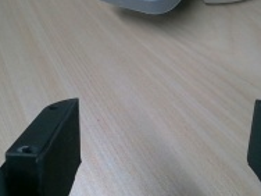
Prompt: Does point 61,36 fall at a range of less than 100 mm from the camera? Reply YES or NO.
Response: NO

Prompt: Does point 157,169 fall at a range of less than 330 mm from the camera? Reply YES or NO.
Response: YES

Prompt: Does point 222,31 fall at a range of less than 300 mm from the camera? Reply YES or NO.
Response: YES

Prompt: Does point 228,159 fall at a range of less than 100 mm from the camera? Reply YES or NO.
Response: NO

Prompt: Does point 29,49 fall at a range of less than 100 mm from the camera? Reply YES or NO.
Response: NO

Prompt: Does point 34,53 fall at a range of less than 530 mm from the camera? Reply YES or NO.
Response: YES

